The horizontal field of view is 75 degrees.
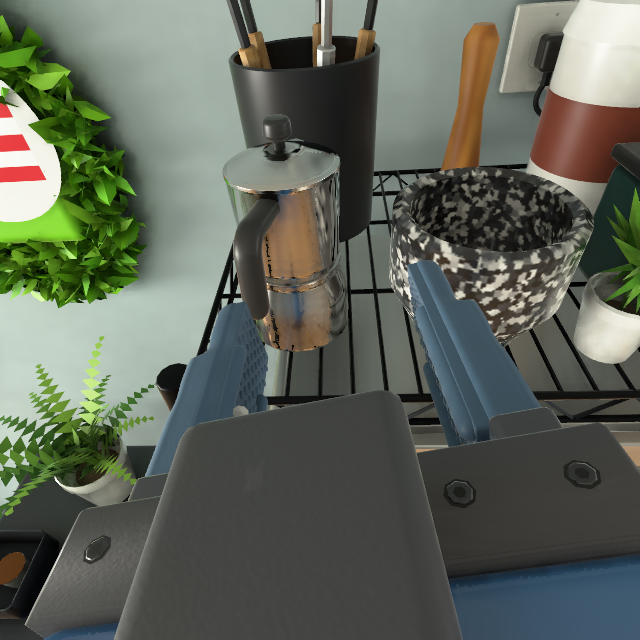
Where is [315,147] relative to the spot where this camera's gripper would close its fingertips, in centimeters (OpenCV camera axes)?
(-0.7, -9.9, 8.8)

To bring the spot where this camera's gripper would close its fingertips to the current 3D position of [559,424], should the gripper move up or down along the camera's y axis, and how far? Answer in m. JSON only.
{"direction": "down", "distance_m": 0.022}

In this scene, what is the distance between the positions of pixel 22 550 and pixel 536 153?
0.927 metres

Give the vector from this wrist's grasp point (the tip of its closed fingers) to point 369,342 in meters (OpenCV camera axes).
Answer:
(0.044, 0.024, 0.252)

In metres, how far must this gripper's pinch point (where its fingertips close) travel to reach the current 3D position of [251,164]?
0.119

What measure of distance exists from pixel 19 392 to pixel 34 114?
69.2cm

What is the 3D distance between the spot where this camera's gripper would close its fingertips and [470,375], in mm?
71

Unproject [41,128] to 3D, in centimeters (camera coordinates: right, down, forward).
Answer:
(-32.1, -22.1, 48.4)

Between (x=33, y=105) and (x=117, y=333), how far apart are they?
16.43 inches

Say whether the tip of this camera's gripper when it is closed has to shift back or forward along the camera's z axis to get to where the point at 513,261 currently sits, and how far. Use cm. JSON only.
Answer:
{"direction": "forward", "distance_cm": 5.2}

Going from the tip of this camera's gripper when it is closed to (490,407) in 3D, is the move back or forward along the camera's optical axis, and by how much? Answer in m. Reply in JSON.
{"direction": "back", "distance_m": 0.071}

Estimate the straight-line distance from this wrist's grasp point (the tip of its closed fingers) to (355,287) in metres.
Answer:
0.319

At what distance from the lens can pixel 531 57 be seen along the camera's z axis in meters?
0.467

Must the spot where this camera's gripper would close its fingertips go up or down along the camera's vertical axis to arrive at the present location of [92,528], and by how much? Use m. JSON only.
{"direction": "down", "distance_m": 0.040}

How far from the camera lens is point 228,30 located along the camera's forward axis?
46.4 centimetres

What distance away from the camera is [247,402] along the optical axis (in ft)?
0.428

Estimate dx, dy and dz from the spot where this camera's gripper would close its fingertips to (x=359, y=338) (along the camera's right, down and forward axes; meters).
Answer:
(0.034, 0.021, 0.257)

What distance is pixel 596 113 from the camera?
328 mm

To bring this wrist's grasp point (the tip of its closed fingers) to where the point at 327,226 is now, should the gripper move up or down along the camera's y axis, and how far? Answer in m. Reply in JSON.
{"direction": "up", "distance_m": 0.053}

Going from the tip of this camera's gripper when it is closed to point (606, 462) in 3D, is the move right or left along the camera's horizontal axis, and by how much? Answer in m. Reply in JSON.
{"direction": "right", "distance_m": 0.038}
